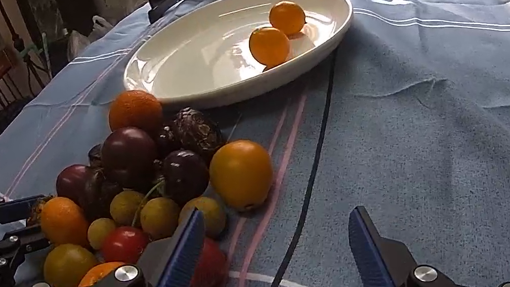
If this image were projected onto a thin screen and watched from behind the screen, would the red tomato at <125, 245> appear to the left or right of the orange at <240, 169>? Right
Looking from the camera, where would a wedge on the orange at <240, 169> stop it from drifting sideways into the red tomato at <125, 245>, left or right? Left
